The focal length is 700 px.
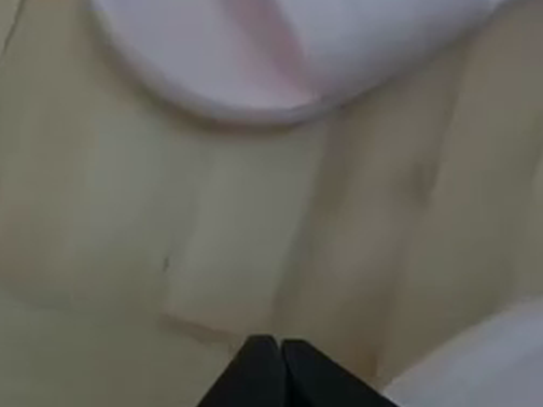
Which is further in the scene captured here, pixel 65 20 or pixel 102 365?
pixel 65 20

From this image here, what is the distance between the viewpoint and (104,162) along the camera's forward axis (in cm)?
27.2

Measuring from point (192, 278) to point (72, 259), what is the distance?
48 millimetres

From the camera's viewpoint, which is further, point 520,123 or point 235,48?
point 520,123

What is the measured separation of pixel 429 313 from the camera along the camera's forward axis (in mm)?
301

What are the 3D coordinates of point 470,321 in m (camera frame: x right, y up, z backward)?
(0.085, -0.052, -0.306)

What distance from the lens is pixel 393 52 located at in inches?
10.72

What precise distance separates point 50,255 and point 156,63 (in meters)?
0.08

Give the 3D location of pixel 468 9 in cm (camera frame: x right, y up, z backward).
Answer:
(7.3, 7.2, -27.2)

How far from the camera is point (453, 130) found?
12.31 inches

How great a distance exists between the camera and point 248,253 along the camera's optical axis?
0.929 ft

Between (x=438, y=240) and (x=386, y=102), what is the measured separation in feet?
0.21

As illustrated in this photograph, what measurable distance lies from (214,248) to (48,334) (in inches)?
6.32

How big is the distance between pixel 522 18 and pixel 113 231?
8.09 inches

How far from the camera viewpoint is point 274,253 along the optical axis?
286 millimetres

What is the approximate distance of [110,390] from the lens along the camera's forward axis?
12.2 cm

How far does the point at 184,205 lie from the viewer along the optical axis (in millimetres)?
278

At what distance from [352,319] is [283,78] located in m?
0.10

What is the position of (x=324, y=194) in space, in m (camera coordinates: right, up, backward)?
(0.021, 0.003, -0.294)

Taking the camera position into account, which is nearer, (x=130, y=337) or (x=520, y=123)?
(x=130, y=337)

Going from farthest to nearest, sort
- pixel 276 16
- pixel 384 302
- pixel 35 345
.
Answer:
pixel 384 302, pixel 276 16, pixel 35 345

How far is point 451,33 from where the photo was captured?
0.28 metres

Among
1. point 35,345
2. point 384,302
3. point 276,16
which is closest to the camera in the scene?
point 35,345
